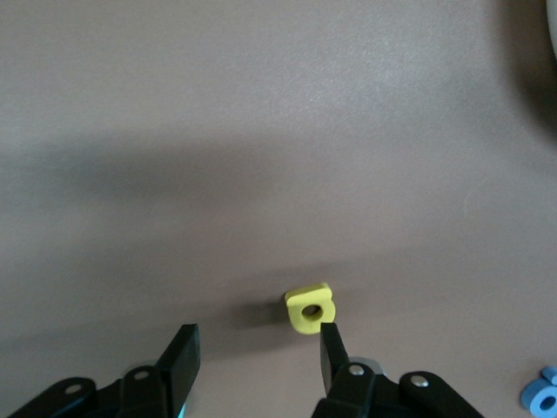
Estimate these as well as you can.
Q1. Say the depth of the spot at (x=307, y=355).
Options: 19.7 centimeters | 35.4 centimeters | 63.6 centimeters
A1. 19.7 centimeters

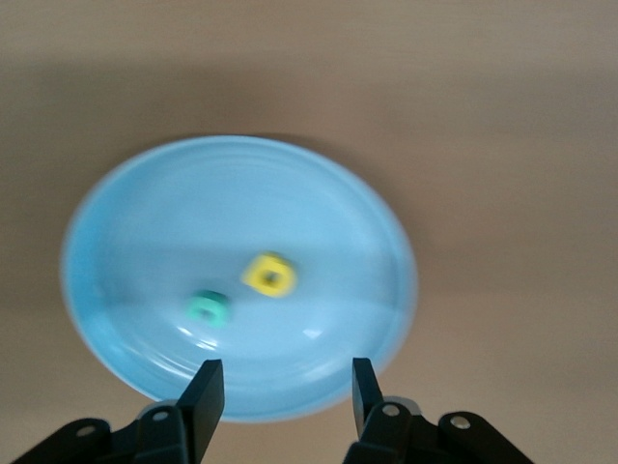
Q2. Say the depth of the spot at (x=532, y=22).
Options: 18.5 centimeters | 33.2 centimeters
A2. 18.5 centimeters

